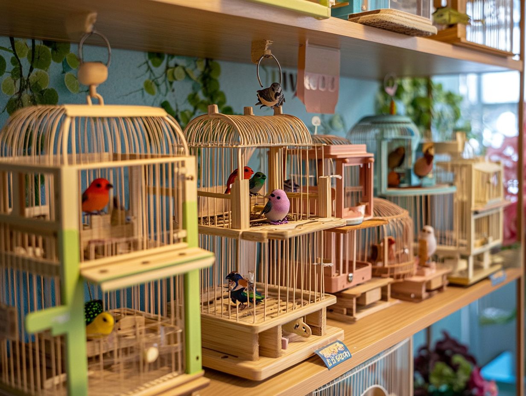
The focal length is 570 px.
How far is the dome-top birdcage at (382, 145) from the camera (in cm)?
185.2
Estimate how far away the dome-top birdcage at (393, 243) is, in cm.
169.1
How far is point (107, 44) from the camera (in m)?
0.96
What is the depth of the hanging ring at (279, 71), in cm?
126.9
